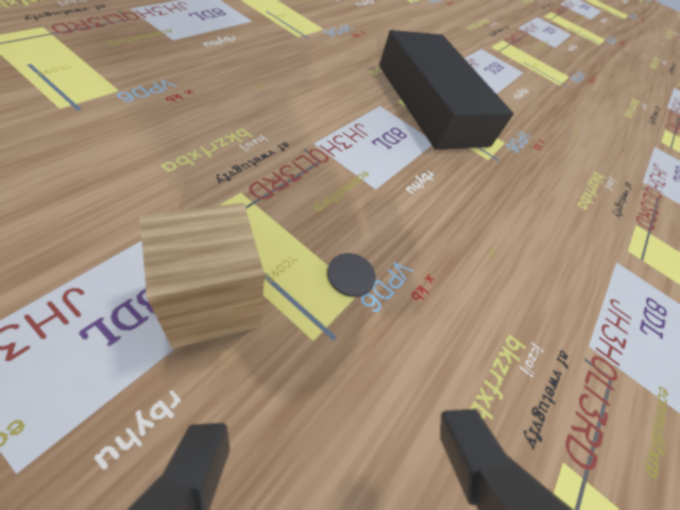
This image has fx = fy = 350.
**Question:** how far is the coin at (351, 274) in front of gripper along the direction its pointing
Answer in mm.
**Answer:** Roughly 82 mm.

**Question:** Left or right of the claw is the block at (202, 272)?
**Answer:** Looks like left.

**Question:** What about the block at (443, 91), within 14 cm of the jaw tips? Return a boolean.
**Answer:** False

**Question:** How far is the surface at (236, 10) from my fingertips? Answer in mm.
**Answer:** 354 mm in a straight line.

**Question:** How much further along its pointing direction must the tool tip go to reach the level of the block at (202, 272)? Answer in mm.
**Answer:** 24 mm from the fingertips.

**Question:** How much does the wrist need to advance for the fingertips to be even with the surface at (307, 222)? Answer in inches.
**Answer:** About 4.1 in along the axis.

